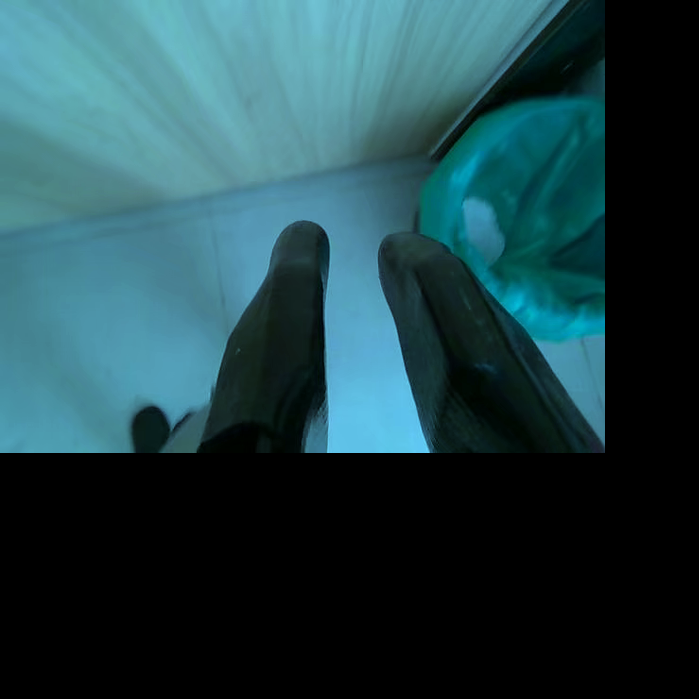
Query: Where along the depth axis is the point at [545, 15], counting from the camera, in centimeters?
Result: 29.8
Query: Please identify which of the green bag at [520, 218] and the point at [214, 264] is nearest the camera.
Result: green bag at [520, 218]
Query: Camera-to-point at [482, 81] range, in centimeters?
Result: 39.1
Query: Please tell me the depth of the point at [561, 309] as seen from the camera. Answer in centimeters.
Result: 39.3
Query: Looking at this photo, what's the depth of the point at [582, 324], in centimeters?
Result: 38.7
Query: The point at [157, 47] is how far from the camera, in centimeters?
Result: 24.5
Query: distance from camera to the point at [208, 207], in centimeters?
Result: 66.9
